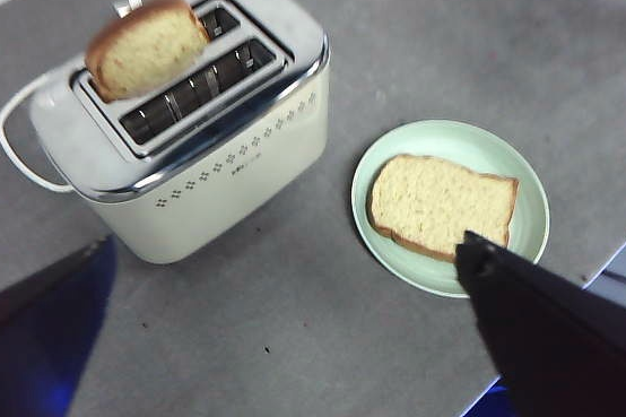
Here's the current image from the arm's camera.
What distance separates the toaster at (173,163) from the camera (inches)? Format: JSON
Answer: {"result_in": 15.4}
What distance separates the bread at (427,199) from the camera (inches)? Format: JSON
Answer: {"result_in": 21.1}
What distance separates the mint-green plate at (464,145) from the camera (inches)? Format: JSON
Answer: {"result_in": 23.0}
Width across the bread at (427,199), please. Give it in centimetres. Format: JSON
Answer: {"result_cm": 13.9}
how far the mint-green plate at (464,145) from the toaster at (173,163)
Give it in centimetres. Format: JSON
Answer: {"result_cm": 34.8}
